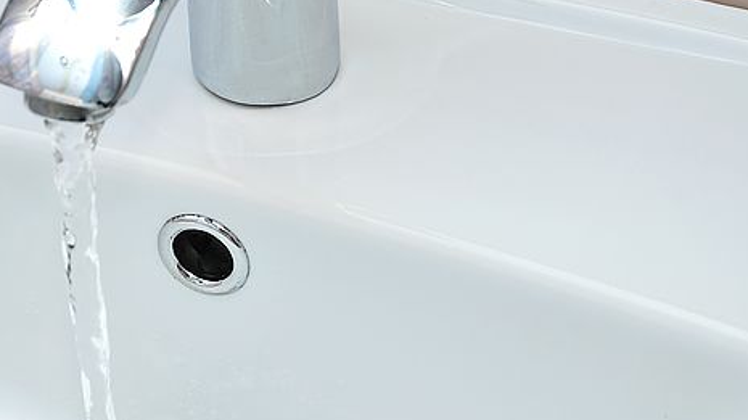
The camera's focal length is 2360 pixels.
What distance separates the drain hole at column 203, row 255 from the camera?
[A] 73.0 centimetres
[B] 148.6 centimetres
A
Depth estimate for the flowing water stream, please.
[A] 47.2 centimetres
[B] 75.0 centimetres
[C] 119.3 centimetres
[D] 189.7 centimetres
B
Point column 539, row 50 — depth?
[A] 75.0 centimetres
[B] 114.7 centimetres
A
